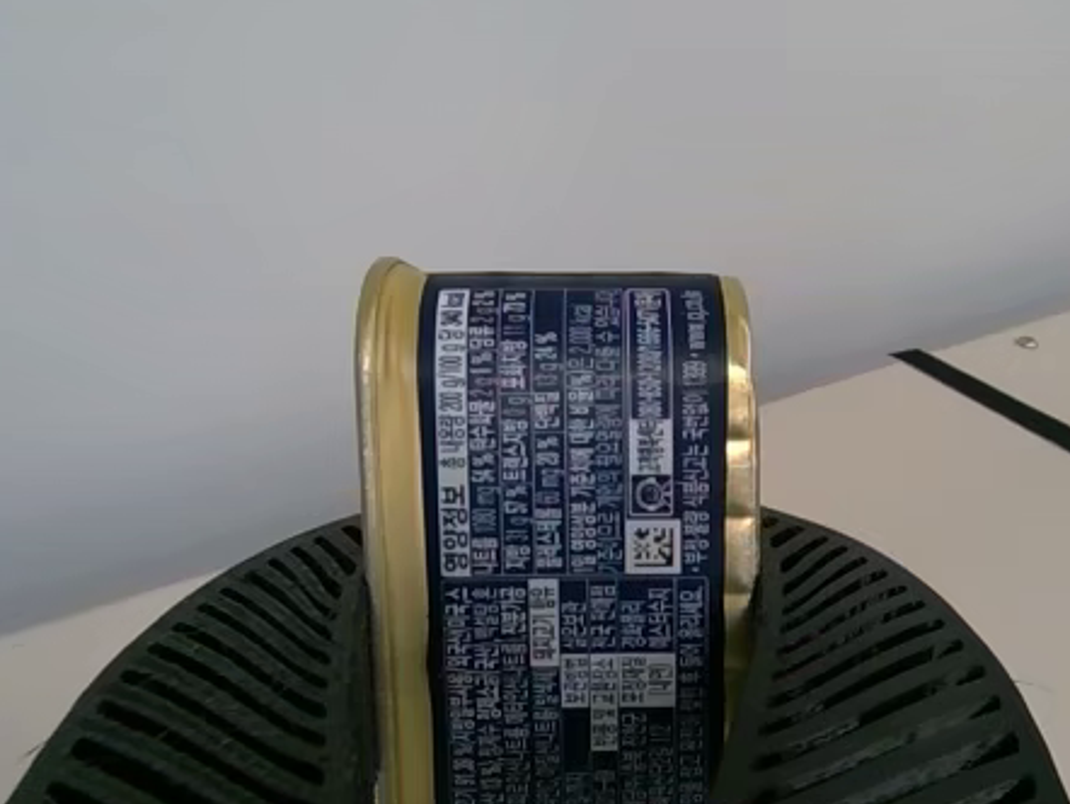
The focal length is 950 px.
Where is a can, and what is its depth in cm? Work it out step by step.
Pixel: (560, 420)
Opposite edges: (372, 604), (752, 585)
Size in pixels = √((752 - 372)² + (604 - 585)²) = 380 px
Real size ≈ 4.5 cm
Distance = focal length · real size / size in pixels = 950 · 4.5 / 380 = 11.2 cm
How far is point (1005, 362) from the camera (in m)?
0.58
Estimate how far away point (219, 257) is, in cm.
34.5
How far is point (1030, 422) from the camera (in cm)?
52.4
